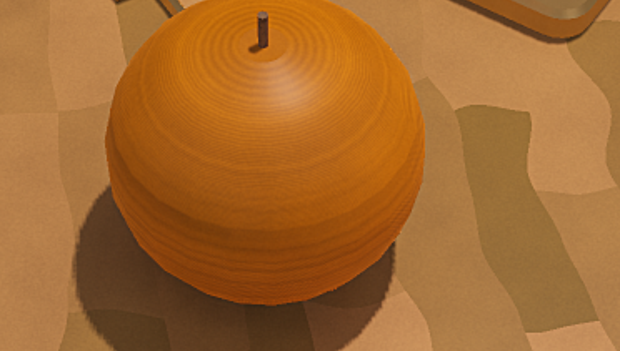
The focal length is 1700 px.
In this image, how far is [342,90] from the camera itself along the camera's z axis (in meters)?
0.407

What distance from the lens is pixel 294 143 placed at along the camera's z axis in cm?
40.0

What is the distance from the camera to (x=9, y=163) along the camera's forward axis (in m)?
0.484

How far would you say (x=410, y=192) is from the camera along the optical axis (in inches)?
16.71

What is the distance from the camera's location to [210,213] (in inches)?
15.92
